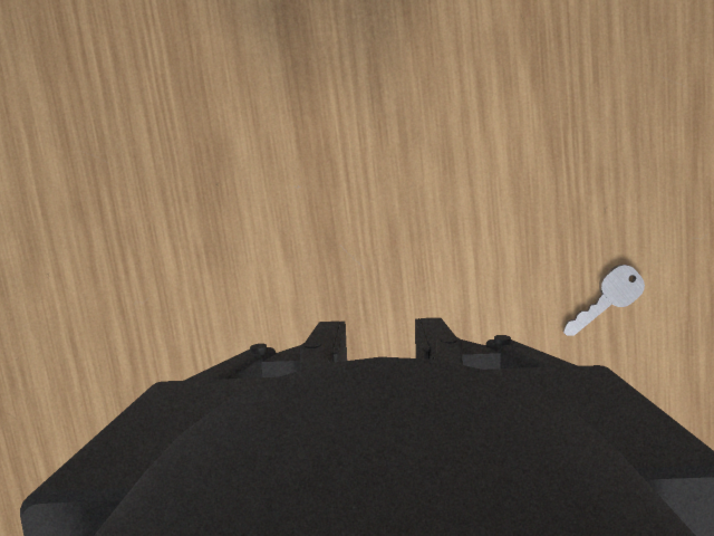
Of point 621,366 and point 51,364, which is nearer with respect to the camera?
point 621,366

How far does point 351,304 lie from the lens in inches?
10.02

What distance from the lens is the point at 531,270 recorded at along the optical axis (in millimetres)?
244

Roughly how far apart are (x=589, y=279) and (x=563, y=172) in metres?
0.06

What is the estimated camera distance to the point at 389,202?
0.24 m

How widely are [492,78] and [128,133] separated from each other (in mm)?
187

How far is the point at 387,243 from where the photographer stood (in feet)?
0.81

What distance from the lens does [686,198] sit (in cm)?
23.3

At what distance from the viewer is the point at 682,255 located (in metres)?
0.24

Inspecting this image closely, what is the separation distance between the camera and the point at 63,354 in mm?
271

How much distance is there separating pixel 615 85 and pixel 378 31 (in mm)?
120

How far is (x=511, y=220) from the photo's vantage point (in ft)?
0.79

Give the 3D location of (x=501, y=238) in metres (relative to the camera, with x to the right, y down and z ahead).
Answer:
(0.076, -0.015, 0.243)

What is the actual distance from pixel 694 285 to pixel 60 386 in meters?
0.35

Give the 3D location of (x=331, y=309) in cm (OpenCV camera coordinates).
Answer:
(-1.3, 2.3, 25.6)

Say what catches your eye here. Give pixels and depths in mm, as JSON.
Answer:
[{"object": "key", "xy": [610, 294], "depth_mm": 240}]
